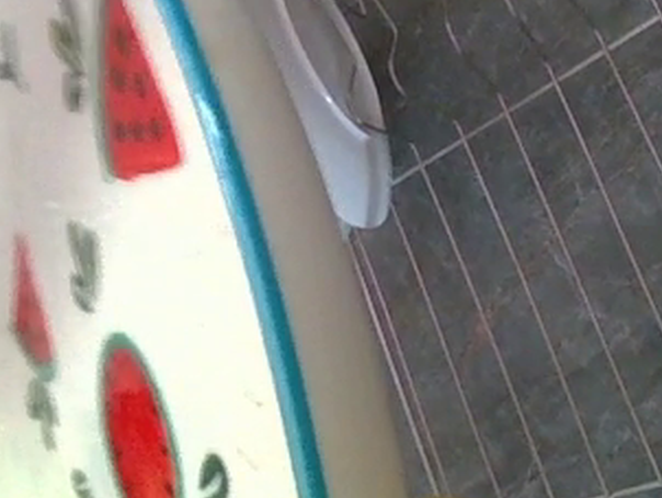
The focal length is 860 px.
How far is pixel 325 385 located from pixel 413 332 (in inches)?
17.73

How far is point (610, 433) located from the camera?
1.406 feet

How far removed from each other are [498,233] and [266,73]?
1.327ft

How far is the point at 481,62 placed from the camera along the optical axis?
18.49 inches

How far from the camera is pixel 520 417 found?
1.526 ft

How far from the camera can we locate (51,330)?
20.8 cm

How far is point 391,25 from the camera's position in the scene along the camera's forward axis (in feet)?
1.682

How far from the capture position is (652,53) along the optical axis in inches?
15.81

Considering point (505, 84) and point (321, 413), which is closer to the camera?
point (321, 413)

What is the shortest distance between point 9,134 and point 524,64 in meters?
0.317

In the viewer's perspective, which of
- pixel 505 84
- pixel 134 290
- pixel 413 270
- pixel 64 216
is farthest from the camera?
pixel 413 270

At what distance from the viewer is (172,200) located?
0.469ft

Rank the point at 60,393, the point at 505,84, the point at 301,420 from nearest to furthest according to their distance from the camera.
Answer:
the point at 301,420
the point at 60,393
the point at 505,84

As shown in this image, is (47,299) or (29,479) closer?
(47,299)

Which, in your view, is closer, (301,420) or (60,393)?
(301,420)

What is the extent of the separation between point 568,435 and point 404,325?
120 millimetres

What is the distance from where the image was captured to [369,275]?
0.537 metres

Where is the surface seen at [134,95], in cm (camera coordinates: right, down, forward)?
(-3.3, -2.6, 14.5)

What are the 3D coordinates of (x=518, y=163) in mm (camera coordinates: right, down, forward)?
(102, -46, 457)

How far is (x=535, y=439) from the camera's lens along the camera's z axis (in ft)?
1.506

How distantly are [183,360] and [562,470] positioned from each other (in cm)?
34.5

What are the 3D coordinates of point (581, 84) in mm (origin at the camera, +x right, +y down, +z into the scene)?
(129, -84, 429)

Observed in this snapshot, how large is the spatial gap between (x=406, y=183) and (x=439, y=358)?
4.15 inches
